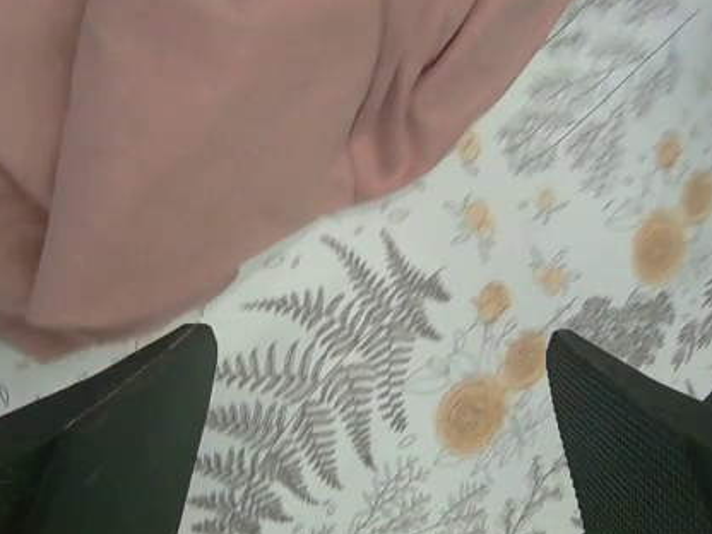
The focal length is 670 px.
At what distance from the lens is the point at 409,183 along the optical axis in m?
0.295

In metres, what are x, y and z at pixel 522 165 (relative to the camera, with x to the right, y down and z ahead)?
(0.080, -0.049, 0.320)

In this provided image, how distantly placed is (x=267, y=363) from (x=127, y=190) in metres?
0.113

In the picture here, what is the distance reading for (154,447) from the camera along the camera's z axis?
0.378ft

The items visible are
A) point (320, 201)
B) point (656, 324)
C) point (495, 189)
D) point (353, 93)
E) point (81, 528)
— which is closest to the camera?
point (81, 528)

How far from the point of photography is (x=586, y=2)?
0.324m

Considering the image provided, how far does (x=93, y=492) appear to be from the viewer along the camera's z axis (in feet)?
0.301

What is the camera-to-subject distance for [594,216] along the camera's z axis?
345 millimetres

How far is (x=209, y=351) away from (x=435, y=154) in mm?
150

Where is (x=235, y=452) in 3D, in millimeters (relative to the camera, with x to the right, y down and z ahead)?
(-49, 76, 277)

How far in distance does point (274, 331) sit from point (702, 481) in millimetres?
215

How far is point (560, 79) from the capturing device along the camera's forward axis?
0.323m

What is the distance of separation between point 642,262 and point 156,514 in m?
0.317

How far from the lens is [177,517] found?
128mm

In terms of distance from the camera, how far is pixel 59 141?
207 mm

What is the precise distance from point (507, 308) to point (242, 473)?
0.146 meters

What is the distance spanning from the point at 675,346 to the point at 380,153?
0.763ft

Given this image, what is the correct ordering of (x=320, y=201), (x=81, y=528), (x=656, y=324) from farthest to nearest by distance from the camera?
(x=656, y=324), (x=320, y=201), (x=81, y=528)

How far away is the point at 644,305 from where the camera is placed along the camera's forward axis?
0.370 m

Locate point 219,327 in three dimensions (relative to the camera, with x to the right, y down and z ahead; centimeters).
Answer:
(-5.3, 2.4, 26.7)

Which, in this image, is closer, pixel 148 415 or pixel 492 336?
pixel 148 415

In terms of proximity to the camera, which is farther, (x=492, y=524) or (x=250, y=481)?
(x=492, y=524)

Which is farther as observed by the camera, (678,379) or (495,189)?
(678,379)
